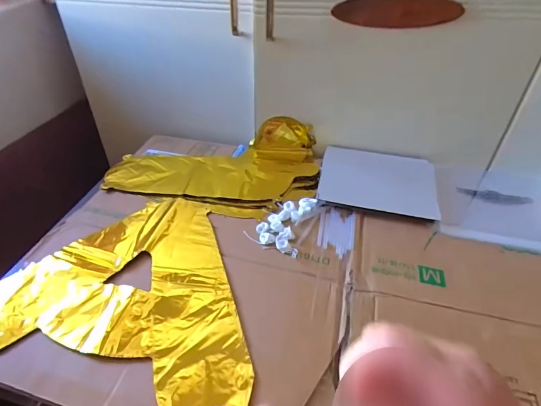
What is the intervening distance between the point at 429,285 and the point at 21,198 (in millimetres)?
1035

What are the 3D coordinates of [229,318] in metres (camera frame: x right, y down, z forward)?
(-0.053, 0.149, 0.458)

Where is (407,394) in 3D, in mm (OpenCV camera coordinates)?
(62, 88, 171)

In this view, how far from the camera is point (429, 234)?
599mm

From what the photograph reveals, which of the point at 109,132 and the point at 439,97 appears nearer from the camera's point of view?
the point at 439,97

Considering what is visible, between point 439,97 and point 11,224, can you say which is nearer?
point 439,97

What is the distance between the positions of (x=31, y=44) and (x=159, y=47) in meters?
0.416

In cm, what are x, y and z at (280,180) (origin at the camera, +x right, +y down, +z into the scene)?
(1.8, -4.3, 69.5)

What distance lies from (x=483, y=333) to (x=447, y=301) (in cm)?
5.2

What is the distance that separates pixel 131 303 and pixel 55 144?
800 millimetres

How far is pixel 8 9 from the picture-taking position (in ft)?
2.972

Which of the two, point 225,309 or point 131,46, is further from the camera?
point 131,46

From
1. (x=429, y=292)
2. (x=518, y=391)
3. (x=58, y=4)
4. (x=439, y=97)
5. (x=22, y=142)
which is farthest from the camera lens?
(x=22, y=142)

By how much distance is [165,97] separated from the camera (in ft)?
3.467

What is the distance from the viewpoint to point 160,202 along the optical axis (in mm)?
636

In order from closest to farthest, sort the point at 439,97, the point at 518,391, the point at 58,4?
the point at 518,391
the point at 439,97
the point at 58,4

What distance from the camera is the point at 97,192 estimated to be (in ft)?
2.182

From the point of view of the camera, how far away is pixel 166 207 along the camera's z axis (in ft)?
2.025

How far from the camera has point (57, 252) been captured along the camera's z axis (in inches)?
20.90

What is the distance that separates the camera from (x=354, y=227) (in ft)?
1.978

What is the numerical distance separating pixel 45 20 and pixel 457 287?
1257 millimetres

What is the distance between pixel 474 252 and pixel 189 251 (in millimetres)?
428

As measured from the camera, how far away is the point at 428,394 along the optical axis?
0.552ft
